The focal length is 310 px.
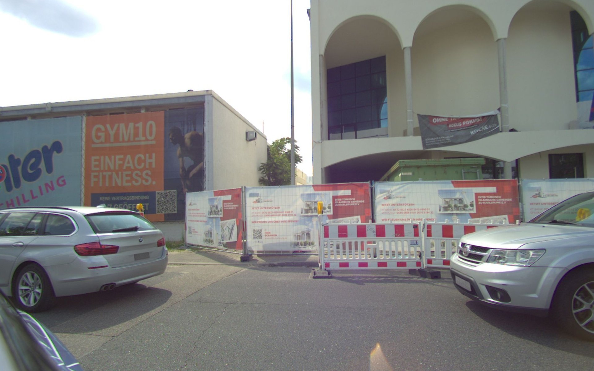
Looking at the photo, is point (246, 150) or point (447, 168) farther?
point (246, 150)

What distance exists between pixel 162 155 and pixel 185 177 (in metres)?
1.82

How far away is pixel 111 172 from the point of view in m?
17.4

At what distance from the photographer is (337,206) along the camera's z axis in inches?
319

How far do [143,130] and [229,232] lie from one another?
37.2ft

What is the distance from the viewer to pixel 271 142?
2753cm

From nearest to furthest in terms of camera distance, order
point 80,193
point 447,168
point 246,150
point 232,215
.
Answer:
point 232,215
point 447,168
point 80,193
point 246,150

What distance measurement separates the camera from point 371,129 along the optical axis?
20636 millimetres

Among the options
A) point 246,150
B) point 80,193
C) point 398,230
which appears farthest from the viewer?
point 246,150

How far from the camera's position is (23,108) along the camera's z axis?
18.3m

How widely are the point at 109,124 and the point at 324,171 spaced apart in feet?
40.9

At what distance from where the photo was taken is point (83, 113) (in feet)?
58.4

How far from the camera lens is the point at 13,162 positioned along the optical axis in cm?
1840

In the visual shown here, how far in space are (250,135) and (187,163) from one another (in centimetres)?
616

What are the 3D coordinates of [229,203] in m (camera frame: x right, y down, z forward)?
(-1.84, 0.55, 8.99)

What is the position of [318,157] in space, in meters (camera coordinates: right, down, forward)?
(1.26, -1.28, 15.18)

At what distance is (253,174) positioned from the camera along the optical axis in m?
23.4

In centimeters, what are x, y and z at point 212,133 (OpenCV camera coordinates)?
(-421, -261, 1623)

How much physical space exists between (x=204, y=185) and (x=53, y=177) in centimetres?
945

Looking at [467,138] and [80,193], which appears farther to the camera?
[80,193]

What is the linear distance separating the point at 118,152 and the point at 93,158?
1544 mm

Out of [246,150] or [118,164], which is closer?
[118,164]

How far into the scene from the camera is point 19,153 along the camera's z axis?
724 inches
